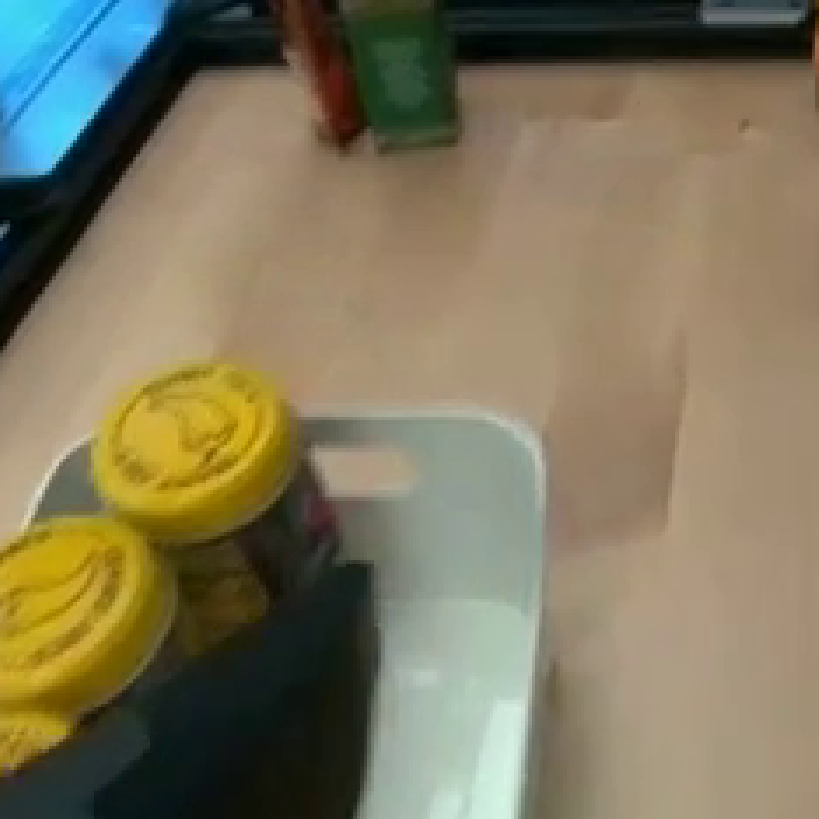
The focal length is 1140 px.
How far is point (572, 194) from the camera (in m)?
0.50
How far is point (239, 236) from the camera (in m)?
0.52
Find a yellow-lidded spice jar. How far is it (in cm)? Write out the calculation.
Position in the image: (201, 467)
Edges: (145, 533), (304, 443)
Apparent span = sqrt((304 - 145)^2 + (533 - 443)^2) = 183 px
Actual span ≈ 4.2 cm
Depth = focal length * actual span / apparent span = 1140 * 4.2 / 183 = 26.2 cm
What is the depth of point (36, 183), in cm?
51.6
